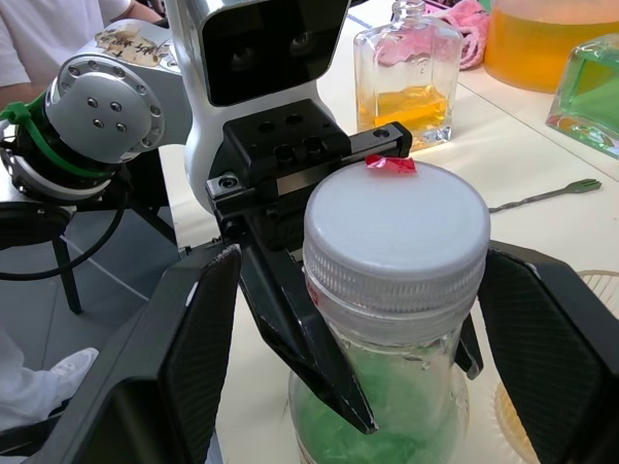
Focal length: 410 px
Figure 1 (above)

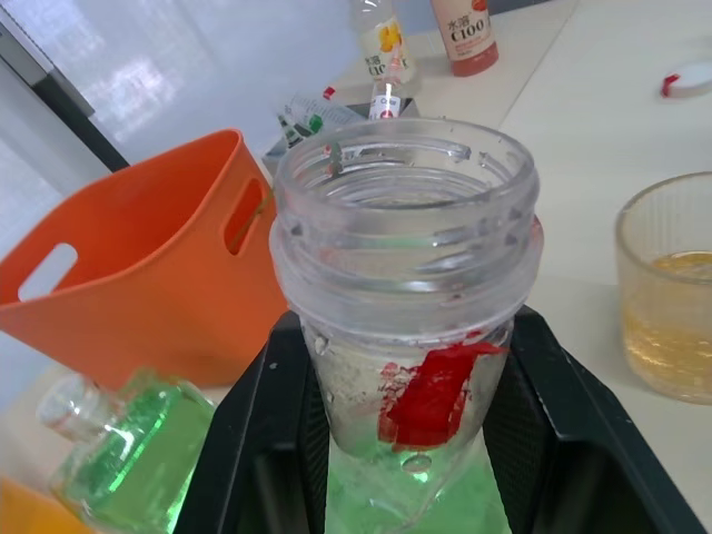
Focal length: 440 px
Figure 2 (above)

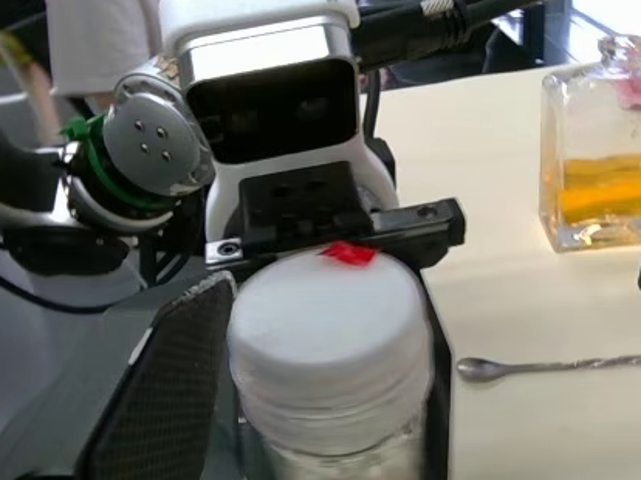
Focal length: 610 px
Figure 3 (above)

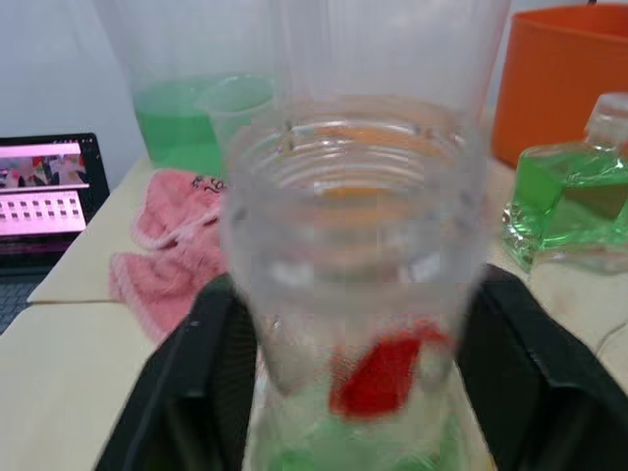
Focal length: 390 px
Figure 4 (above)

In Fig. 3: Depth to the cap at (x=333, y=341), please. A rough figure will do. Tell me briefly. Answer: About 104mm.
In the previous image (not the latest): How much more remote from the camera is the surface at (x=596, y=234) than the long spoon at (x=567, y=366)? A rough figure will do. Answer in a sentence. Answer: Depth difference is 81mm.
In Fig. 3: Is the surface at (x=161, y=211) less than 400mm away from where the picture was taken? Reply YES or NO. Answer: YES
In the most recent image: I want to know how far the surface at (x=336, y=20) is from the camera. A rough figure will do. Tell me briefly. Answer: Somewhere near 231mm.
